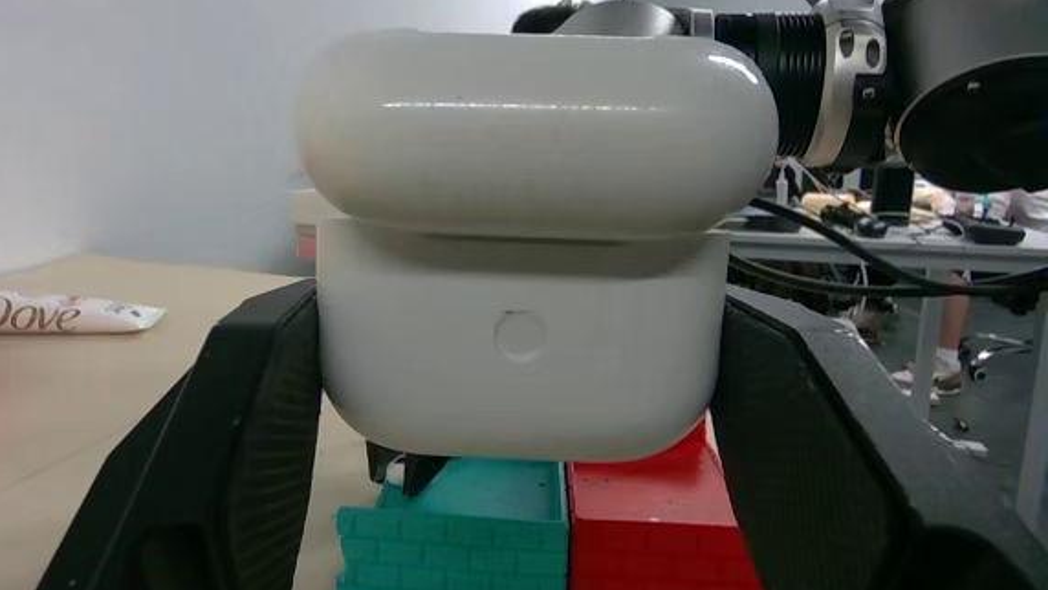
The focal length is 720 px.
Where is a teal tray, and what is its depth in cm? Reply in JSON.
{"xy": [471, 548], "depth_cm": 22.5}
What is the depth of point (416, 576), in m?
0.230
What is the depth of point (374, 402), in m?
0.088
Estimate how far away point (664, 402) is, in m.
0.084
